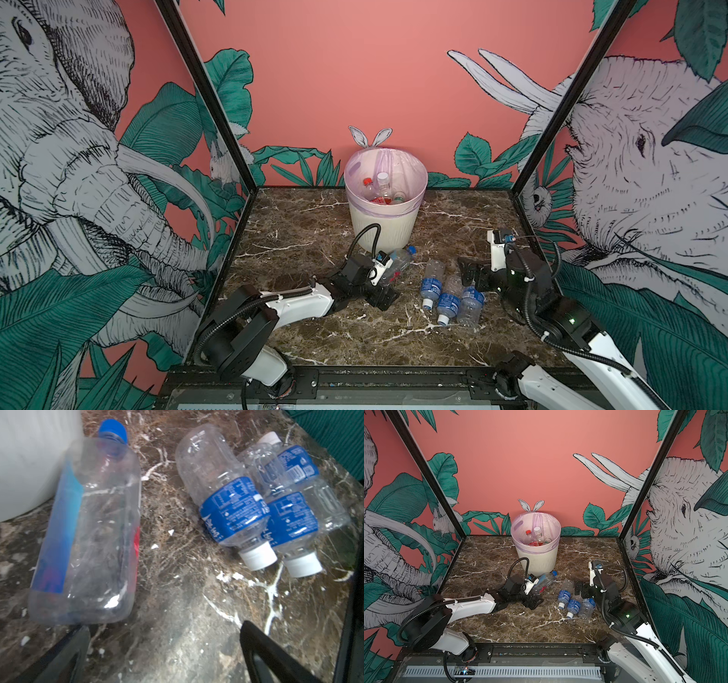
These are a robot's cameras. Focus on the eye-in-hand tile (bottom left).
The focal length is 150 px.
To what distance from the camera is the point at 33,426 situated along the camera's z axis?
90 millimetres

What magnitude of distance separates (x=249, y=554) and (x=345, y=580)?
226 mm

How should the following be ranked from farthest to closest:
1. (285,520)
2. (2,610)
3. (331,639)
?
(331,639)
(285,520)
(2,610)

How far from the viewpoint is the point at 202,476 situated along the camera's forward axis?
170 millimetres

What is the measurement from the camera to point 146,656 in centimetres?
14.1

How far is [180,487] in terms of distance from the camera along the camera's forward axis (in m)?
0.216

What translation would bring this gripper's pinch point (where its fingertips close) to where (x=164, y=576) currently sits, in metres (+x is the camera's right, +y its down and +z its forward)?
(-0.008, -0.017, 0.074)

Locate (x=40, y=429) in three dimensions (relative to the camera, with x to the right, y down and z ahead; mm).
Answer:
(-101, -79, 96)

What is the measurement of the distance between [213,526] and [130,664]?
149 mm

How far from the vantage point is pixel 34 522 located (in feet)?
0.438

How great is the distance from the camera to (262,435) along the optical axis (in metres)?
0.339

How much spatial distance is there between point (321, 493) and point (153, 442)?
9.24 inches

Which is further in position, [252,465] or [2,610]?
[252,465]

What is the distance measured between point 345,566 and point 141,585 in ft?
1.133

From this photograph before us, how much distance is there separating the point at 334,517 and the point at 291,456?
0.298 feet

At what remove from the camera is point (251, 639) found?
0.091m

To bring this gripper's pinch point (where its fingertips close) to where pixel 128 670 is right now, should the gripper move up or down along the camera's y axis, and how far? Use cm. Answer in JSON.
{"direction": "down", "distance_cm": 5.3}

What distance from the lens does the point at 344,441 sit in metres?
0.448

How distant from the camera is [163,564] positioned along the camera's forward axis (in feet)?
0.566

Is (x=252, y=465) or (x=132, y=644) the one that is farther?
(x=252, y=465)

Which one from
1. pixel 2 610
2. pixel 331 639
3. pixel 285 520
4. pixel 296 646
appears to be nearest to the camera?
pixel 2 610

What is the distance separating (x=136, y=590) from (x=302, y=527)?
0.189 metres

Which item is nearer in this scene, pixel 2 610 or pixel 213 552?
pixel 2 610

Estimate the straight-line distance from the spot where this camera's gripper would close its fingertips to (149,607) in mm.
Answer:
64

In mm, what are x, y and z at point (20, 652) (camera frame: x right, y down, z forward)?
(-125, 77, 107)

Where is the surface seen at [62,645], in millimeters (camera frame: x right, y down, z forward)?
(-57, 44, 67)

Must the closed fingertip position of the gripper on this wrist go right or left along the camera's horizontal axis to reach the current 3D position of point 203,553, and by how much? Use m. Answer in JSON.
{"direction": "right", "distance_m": 0.038}
